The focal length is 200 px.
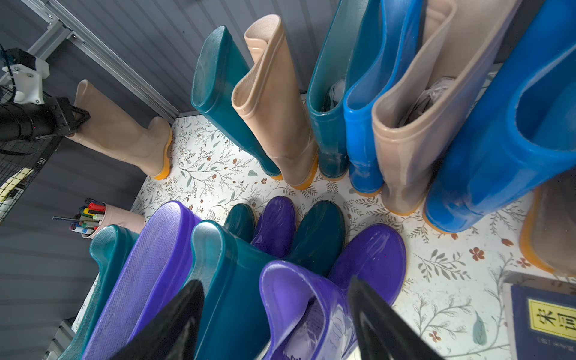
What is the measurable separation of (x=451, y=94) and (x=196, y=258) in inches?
8.29

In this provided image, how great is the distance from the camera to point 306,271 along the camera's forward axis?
0.429 feet

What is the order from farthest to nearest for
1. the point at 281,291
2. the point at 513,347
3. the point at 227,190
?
the point at 227,190
the point at 513,347
the point at 281,291

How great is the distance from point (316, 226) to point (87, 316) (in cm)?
29.6

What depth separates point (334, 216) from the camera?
0.357 m

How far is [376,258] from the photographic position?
12.03 inches

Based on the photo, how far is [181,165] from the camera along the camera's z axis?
2.231 ft

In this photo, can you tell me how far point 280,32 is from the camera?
26.0 cm

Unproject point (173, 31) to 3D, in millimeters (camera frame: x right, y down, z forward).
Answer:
(-278, -356, 531)

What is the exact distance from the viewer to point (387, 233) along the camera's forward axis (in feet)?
1.039

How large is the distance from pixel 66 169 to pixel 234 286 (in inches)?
28.74

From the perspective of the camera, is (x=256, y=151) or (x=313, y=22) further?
(x=313, y=22)

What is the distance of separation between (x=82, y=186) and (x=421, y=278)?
0.885 meters

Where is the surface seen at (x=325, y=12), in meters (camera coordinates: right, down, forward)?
(0.095, -0.309, 0.408)

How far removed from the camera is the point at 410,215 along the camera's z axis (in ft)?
1.141

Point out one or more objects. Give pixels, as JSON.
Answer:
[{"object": "purple boot", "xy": [290, 293]}]

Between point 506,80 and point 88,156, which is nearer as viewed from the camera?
point 506,80

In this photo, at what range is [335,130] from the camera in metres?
0.237
